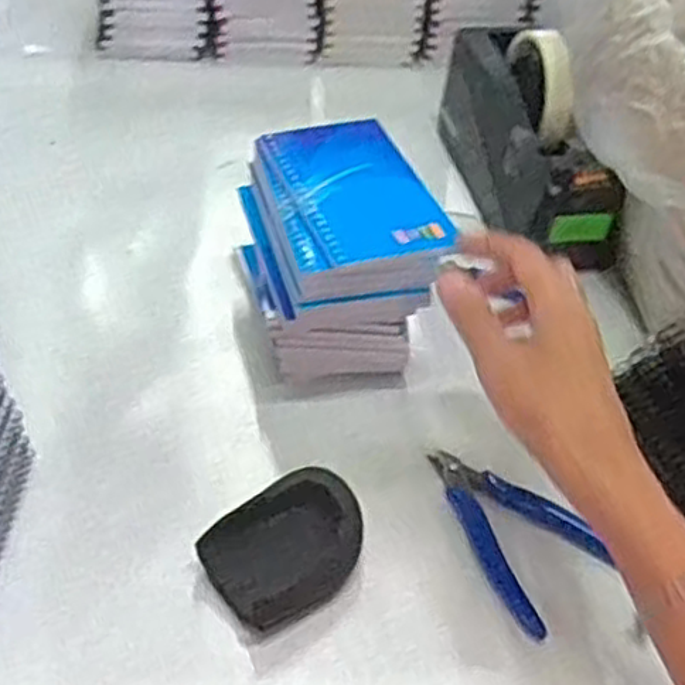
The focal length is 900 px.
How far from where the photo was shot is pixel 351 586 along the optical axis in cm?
46.7

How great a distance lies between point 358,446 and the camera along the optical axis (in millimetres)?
532

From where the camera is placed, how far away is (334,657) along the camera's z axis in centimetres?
43.8

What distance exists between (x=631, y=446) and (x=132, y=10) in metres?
0.579

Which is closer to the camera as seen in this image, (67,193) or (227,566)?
(227,566)

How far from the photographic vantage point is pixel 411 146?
0.745m

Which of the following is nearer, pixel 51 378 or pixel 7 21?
pixel 51 378

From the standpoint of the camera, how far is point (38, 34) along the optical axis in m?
0.789

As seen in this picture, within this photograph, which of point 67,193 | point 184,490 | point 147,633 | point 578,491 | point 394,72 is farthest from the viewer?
point 394,72

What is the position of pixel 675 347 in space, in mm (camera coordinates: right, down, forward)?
(196, 3, 531)

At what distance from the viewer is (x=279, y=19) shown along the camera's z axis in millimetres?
780

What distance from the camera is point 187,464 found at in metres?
0.514

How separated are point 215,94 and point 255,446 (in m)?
0.369

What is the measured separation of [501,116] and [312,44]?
0.716 feet

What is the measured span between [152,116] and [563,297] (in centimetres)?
43.6

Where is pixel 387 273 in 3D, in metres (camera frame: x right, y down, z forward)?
(0.024, -0.036, 0.484)

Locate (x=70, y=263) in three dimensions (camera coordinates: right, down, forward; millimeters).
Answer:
(-186, -53, 615)

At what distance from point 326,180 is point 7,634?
0.299 meters

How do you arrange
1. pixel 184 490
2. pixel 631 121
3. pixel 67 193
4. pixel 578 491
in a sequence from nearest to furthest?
pixel 578 491 → pixel 184 490 → pixel 631 121 → pixel 67 193

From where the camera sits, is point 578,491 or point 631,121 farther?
point 631,121

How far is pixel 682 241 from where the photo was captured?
1.840 ft

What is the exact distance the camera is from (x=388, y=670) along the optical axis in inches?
17.16

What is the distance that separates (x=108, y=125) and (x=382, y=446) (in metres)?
0.366
